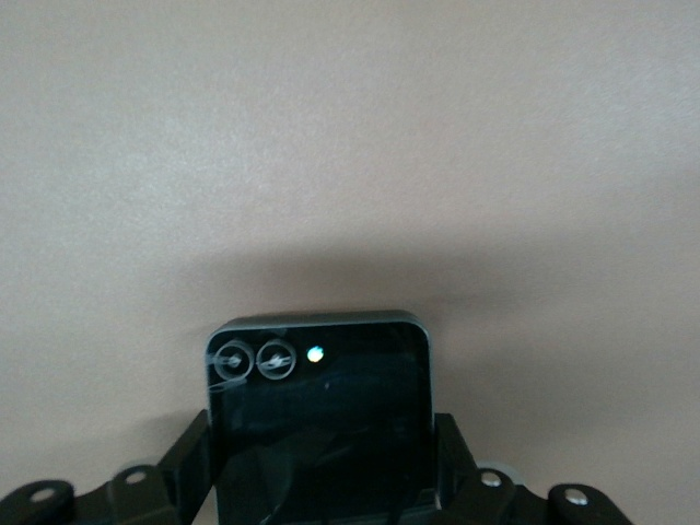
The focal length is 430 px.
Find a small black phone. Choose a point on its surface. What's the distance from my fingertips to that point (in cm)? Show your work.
Where the fingertips would meet: pixel (326, 427), depth ≈ 16.4 cm
Small black phone: pixel (322, 398), depth ≈ 13.4 cm
Ahead = object depth - fingertip depth = 13.4 - 16.4 = -3.0 cm
Right of the fingertips ≈ 0.0 cm
Down from the fingertips ≈ -2.1 cm
Distance = √(ahead² + right² + down²) = √((-3.0)² + 0.0² + (-2.1)²) = 3.7 cm
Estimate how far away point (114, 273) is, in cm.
15.2
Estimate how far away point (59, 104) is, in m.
0.14
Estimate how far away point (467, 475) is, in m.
0.11
